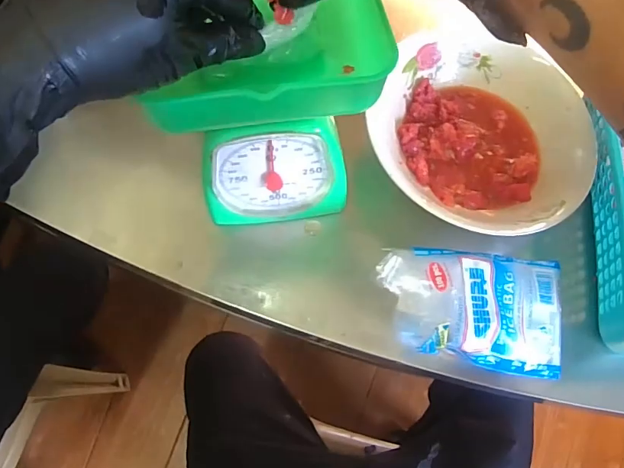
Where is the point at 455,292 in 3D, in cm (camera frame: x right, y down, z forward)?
(11.1, 4.7, 35.3)

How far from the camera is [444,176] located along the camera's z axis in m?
0.412

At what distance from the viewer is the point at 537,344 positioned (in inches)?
14.53

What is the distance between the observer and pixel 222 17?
0.211 m

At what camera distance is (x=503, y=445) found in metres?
0.529

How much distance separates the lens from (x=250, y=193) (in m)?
0.392

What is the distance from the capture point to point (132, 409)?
1.109m

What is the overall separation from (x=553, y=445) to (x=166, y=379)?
3.392ft

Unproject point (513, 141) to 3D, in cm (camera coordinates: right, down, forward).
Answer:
(20.1, -8.9, 43.0)

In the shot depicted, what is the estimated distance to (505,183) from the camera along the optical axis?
40.5 centimetres

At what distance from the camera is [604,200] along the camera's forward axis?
1.295ft

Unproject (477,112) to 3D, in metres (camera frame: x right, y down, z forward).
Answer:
(0.167, -0.120, 0.440)

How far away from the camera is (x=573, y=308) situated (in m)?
0.422
